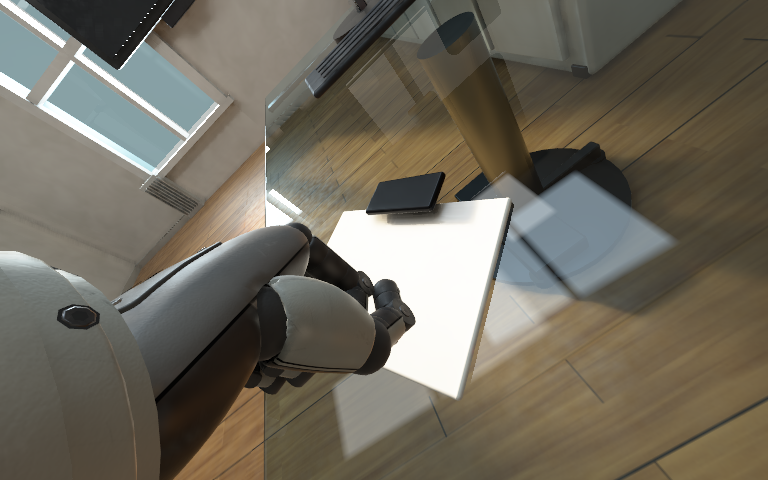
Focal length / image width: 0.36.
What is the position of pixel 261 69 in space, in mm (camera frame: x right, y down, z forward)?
(-1606, -2235, 3867)

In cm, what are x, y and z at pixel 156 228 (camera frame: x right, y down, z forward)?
(-357.5, -18.1, 463.7)

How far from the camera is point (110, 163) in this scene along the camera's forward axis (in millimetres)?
3957

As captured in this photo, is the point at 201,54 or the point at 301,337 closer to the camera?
the point at 301,337

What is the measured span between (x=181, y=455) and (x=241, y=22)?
4690 millimetres

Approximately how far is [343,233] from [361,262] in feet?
0.21

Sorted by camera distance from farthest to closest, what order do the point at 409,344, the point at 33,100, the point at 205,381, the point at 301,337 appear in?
the point at 33,100 > the point at 409,344 > the point at 301,337 > the point at 205,381

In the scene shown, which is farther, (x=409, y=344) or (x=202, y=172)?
(x=202, y=172)

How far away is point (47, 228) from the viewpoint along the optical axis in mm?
4175

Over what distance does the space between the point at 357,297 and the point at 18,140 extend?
5683mm

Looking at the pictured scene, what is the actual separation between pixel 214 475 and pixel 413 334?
1716mm

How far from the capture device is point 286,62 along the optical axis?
390.6 centimetres

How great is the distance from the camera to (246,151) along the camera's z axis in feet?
14.40

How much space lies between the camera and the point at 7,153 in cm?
357.9

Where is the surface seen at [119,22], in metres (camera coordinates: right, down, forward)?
(-2.730, -2.245, 3.045)

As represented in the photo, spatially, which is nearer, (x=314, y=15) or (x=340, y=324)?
(x=340, y=324)

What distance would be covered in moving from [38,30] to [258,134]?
222.8cm

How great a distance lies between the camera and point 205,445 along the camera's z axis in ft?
4.96

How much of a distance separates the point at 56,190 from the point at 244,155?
2418mm

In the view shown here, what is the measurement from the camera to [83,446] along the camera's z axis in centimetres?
3.1

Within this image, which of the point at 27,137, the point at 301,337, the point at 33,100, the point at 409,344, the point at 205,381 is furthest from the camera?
the point at 27,137

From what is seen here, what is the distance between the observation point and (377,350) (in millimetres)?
94

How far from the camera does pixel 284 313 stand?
74 mm
